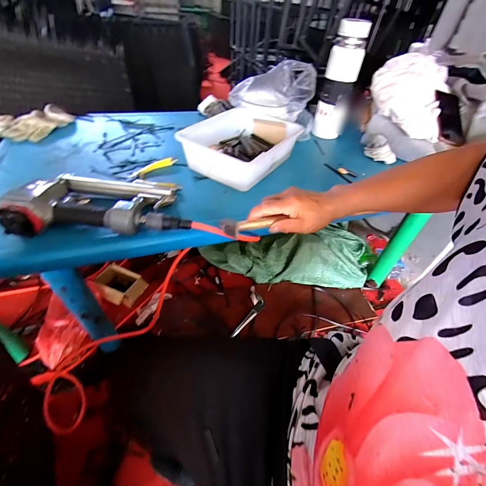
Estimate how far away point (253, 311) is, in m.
0.88
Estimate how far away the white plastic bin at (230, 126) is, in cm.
64.0
